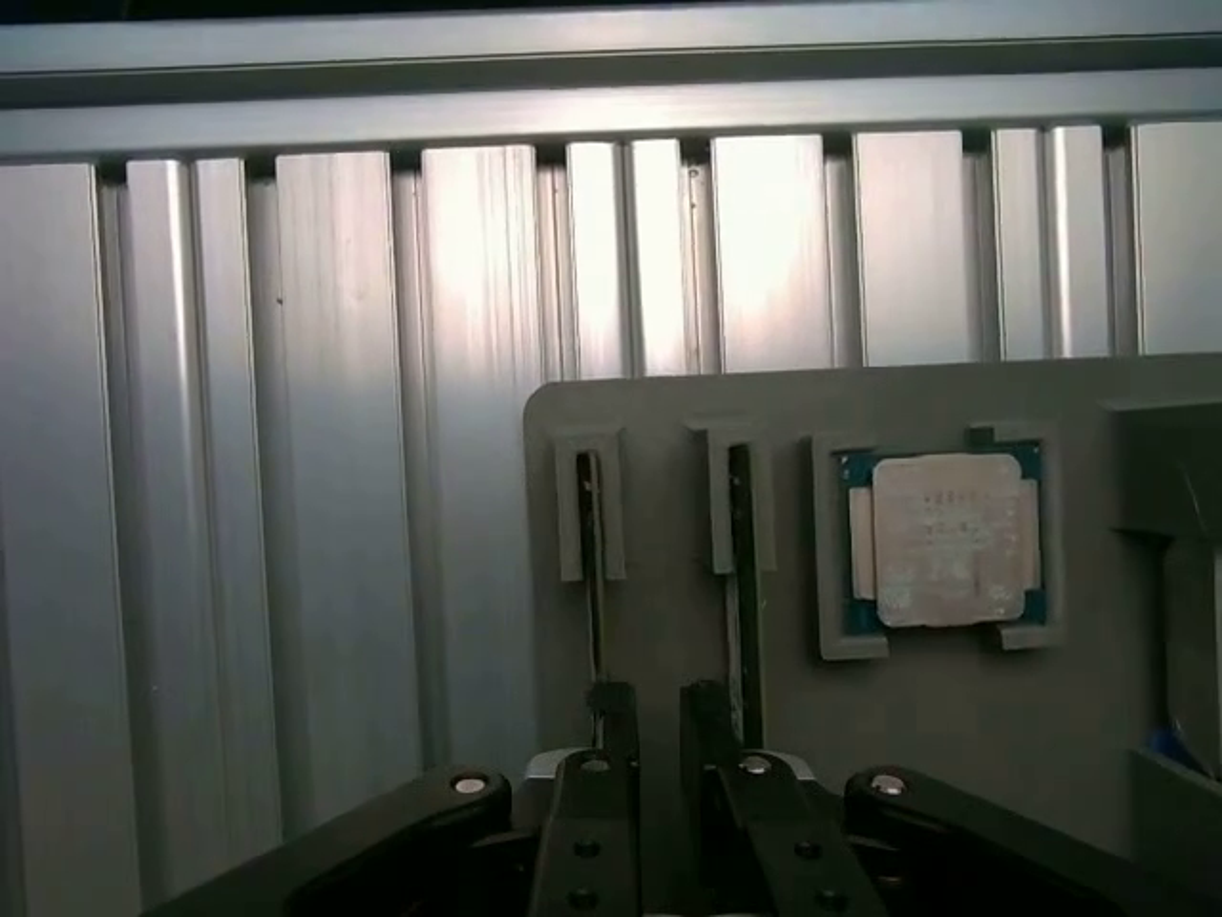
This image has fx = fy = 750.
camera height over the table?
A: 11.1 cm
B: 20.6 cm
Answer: B: 20.6 cm
